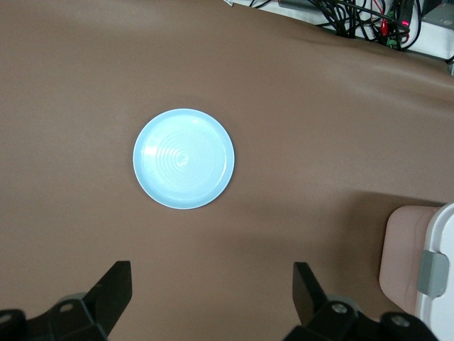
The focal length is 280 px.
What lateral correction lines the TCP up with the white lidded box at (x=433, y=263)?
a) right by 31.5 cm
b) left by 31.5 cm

a)

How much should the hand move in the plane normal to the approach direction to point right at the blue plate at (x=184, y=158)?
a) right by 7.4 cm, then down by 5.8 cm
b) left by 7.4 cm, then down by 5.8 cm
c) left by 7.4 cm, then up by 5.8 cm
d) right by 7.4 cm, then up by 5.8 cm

c)

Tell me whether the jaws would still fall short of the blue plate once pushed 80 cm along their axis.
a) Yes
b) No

b)

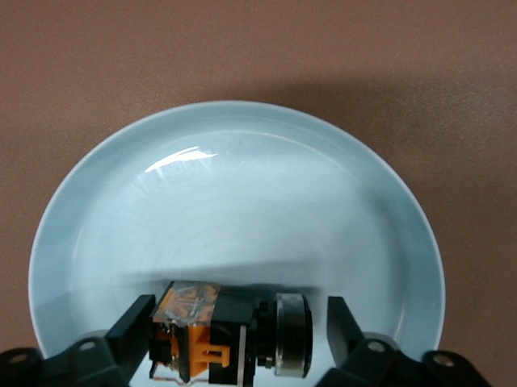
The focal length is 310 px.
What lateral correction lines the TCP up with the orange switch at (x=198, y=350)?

Left by 1.5 cm

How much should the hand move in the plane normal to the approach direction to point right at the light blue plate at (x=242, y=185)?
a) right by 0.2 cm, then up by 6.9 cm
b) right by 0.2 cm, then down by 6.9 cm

a)

